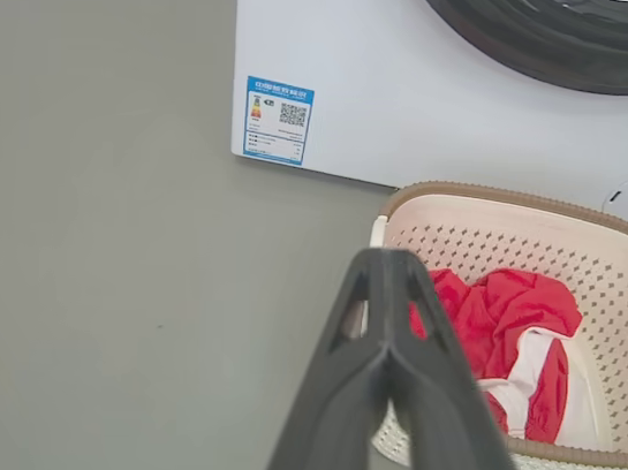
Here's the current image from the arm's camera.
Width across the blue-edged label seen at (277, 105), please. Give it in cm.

Approx. 6.7 cm.

